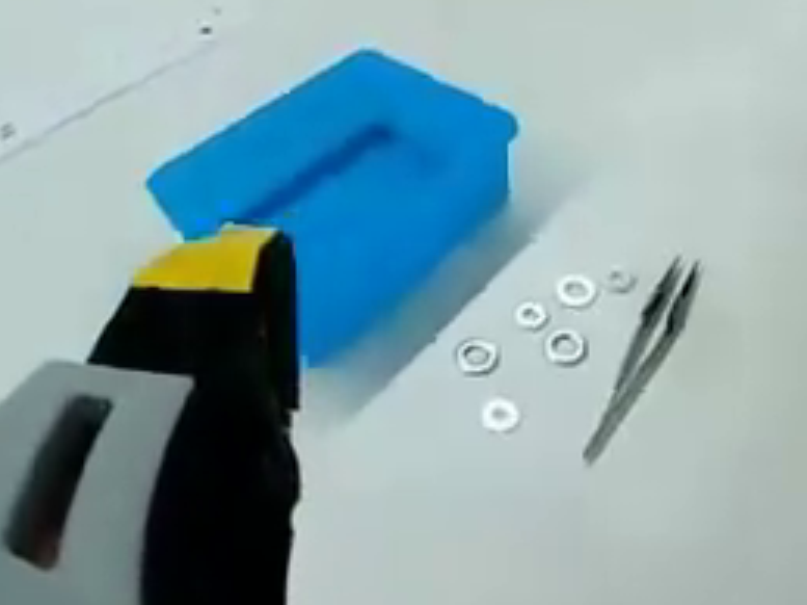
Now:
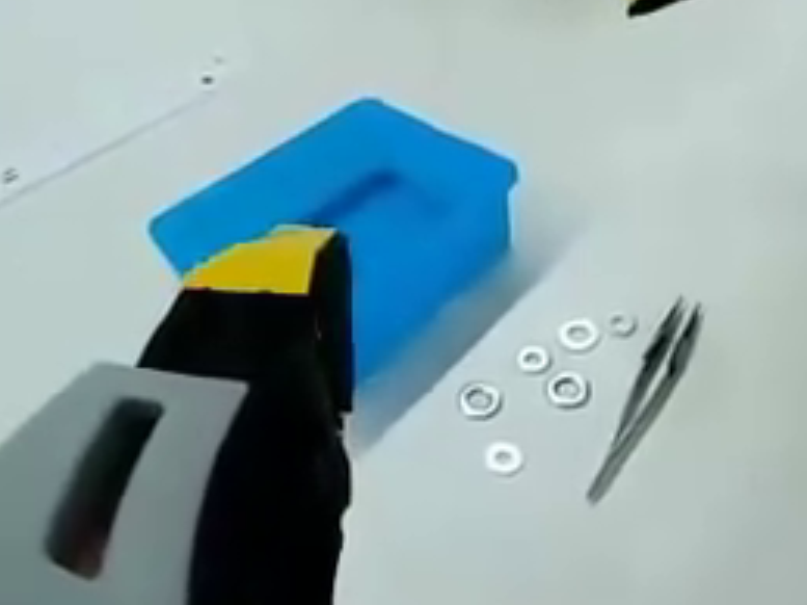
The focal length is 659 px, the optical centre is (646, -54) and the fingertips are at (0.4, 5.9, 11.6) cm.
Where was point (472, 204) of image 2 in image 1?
[469, 157]
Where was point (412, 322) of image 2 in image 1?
[410, 277]
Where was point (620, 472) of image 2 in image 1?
[616, 431]
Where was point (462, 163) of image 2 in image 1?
[461, 116]
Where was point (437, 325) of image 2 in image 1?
[435, 279]
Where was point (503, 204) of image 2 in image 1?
[502, 157]
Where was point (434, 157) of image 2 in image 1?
[433, 109]
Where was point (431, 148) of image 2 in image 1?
[430, 99]
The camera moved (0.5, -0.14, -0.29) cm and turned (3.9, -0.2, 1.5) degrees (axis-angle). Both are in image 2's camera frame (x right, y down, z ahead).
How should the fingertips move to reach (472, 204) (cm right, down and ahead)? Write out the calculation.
In image 1: (469, 157)
Lens distortion: too large to triangulate
Estimated depth ≈ 29.2 cm
Right of the camera ≈ -8.4 cm
Down from the camera ≈ 12.4 cm
From the fingertips = (right, down, depth) - fingertips = (-8.4, 12.4, 29.2) - (0.4, 5.9, 11.6) = (-8.8, 6.5, 17.6) cm
Would closing now pinch that exact spot? no
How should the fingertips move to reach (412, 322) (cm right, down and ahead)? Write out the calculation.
In image 1: (410, 277)
Lens distortion: too large to triangulate
Estimated depth ≈ 25.9 cm
Right of the camera ≈ -11.0 cm
Down from the camera ≈ 17.7 cm
From the fingertips = (right, down, depth) - fingertips = (-11.0, 17.7, 25.9) - (0.4, 5.9, 11.6) = (-11.4, 11.8, 14.3) cm
Would closing now pinch that exact spot? no
